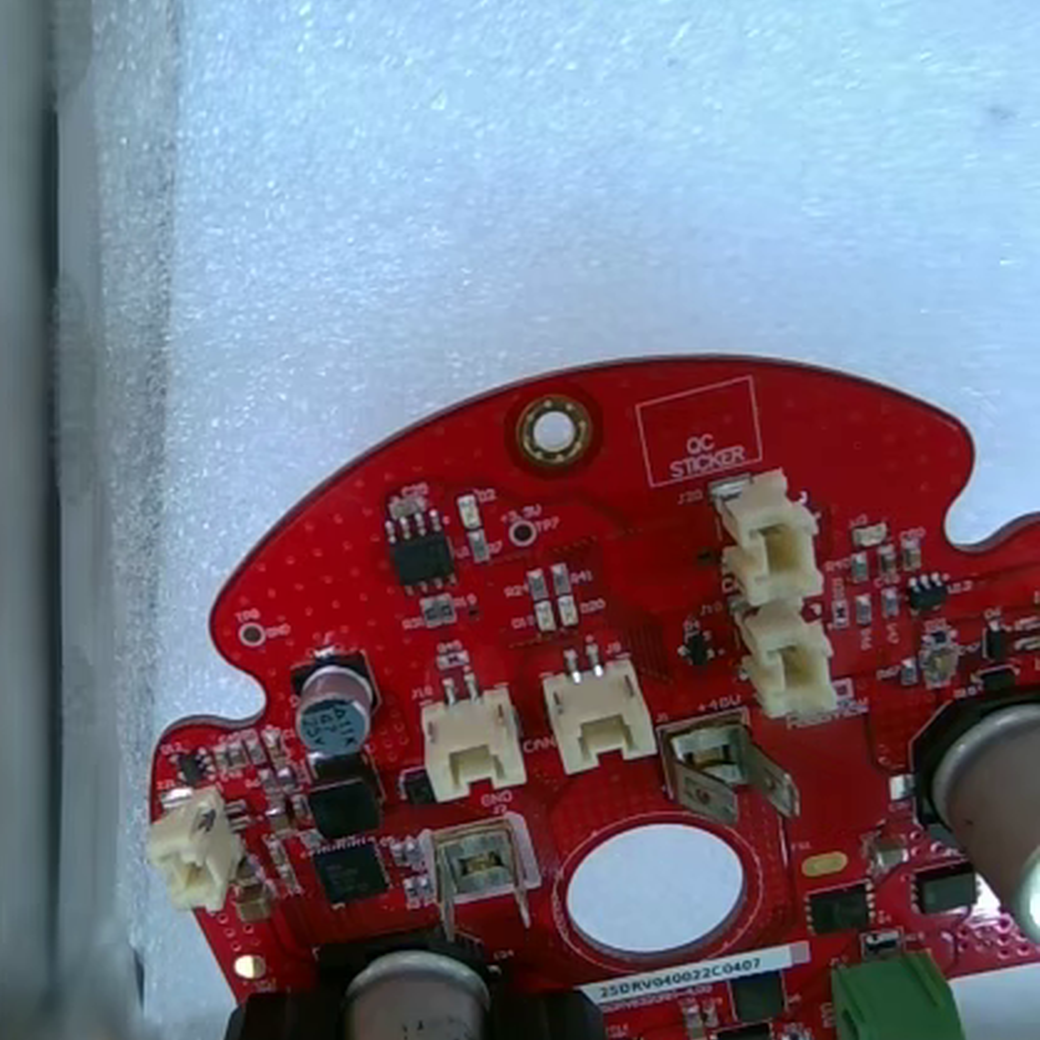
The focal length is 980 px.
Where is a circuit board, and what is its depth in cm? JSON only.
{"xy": [591, 636], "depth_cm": 10.9}
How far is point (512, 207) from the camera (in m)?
0.112
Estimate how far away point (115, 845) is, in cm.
13.7
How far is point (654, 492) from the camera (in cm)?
10.4
